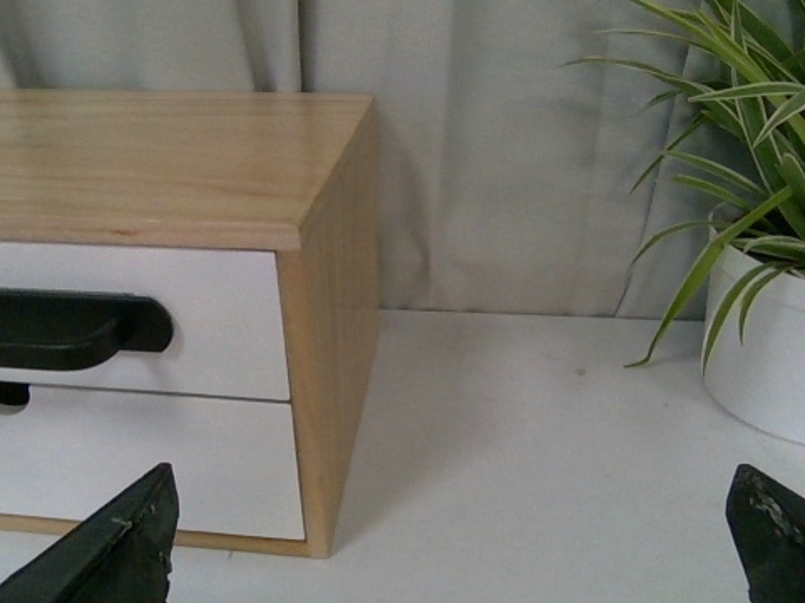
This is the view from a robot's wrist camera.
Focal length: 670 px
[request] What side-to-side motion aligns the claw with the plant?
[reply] 0.253 meters right
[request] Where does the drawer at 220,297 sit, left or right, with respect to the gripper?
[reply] Left
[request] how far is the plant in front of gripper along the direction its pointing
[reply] ~0.343 meters
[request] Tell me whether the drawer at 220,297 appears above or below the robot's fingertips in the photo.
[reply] Above
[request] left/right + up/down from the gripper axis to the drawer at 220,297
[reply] 0.082 meters left, 0.066 meters down
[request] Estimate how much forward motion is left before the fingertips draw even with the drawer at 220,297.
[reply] ~0.188 meters
